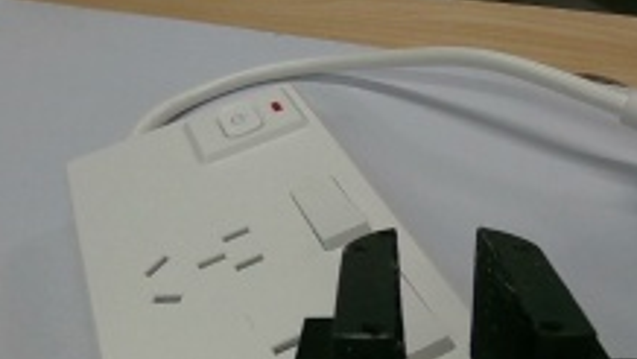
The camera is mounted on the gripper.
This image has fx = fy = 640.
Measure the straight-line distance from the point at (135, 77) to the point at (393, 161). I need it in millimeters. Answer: 150 mm.
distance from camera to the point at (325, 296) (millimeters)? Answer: 158 mm.
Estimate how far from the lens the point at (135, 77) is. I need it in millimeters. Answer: 321 mm.
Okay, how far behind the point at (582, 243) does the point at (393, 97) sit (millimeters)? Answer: 80 mm.
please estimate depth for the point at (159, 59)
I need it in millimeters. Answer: 331 mm.
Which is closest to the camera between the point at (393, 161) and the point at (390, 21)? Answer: The point at (393, 161).
